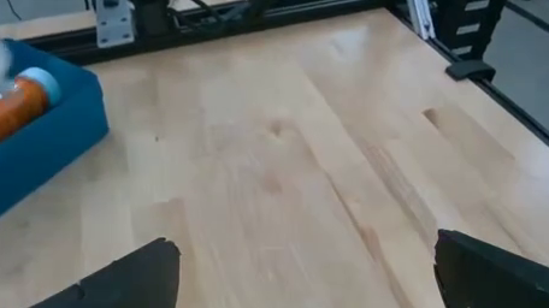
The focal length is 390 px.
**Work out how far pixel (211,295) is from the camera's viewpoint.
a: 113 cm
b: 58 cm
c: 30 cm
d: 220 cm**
c

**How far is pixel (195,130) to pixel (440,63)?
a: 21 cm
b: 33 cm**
b

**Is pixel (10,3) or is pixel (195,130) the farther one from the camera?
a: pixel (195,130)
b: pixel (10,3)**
b

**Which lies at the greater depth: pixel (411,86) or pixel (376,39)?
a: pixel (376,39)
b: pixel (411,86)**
a

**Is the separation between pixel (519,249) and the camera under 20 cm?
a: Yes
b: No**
b

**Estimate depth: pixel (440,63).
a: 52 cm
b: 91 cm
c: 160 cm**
a

